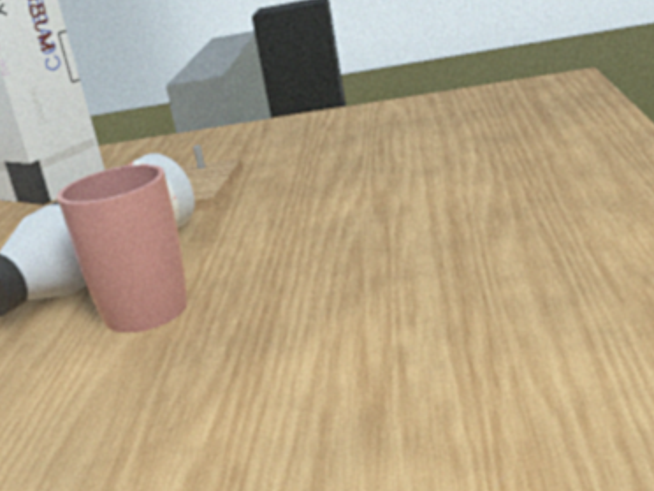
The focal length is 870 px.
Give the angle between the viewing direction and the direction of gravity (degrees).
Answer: 67
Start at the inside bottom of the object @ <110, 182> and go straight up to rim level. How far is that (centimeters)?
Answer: 6.1
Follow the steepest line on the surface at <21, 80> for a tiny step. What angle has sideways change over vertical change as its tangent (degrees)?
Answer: 0
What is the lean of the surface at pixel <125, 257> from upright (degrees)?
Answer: 3
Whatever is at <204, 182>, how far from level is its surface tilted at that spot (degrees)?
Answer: 0
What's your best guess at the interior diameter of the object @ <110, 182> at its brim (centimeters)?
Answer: 4.7
